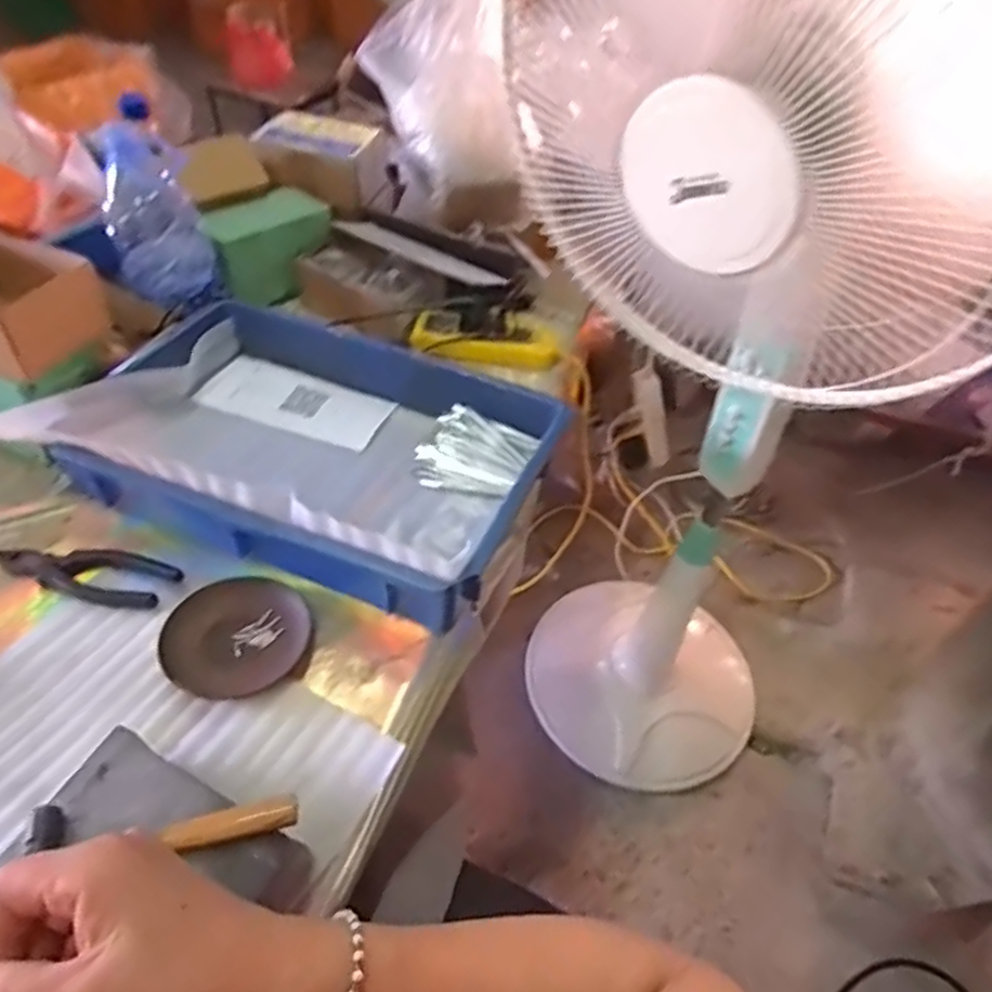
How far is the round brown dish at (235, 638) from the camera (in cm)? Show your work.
Edge pixels: (158, 638), (313, 638)
True size ~ 12.9 cm
Size in the image = 313 - 158 = 155 px
Focal length ~ 710 px
Distance = focal length * true size / size in the image = 710 * 12.9 / 155 = 59.1 cm
